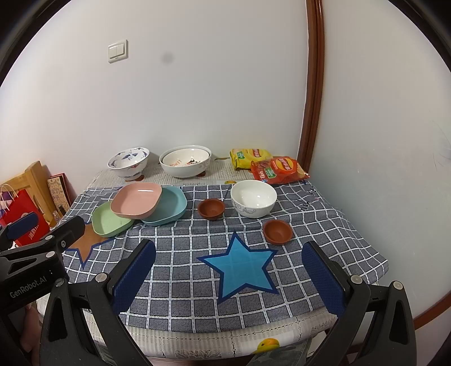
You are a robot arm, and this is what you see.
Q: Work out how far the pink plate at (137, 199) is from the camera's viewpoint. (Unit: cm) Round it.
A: I'd say 46 centimeters.
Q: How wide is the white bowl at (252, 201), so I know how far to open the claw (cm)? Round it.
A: It measures about 12 centimeters.
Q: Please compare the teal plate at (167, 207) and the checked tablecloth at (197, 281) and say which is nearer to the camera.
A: The checked tablecloth is nearer the lens.
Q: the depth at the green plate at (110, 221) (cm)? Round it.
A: Its depth is about 42 centimeters.
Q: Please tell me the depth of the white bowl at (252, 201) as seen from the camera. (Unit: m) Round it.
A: Around 0.49 meters.
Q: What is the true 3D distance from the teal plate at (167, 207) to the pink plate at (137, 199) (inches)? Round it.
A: The distance is about 4 inches.
